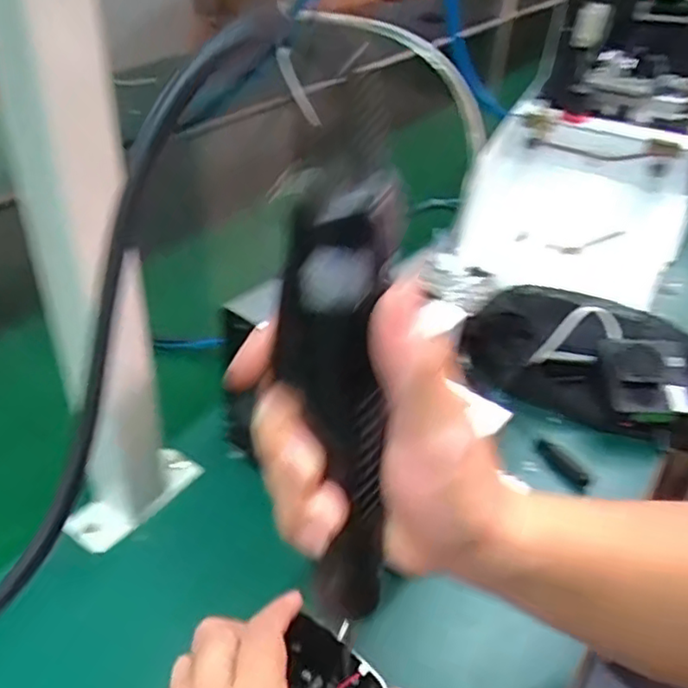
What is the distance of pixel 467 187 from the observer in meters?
0.771

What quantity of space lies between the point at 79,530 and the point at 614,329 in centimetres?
47.8

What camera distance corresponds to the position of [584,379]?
61.0 centimetres

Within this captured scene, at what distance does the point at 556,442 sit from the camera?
571 mm

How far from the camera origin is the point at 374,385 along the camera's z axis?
0.241 m

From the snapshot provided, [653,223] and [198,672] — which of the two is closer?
[198,672]

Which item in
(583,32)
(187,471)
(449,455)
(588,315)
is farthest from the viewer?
(583,32)

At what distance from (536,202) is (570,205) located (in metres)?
0.041

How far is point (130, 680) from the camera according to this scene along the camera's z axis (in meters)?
0.416

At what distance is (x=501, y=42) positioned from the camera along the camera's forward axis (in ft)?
5.596

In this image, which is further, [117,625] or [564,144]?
[564,144]

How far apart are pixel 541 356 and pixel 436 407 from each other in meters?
0.408

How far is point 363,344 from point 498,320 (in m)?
0.409

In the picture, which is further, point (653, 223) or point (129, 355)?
point (653, 223)

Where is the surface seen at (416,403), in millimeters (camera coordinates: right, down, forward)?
(26, 22, 239)

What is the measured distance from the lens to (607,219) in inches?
30.49

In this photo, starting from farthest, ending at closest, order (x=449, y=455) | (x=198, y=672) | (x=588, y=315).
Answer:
(x=588, y=315) → (x=198, y=672) → (x=449, y=455)

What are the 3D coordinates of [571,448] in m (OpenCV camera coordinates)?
(0.199, 0.091, 0.573)

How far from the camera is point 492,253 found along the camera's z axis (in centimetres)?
81.7

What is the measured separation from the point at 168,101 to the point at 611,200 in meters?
0.705

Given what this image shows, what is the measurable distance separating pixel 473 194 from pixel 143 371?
19.57 inches

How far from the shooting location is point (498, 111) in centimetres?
75.1

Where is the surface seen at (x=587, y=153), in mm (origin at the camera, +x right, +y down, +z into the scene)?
(282, -221, 761)
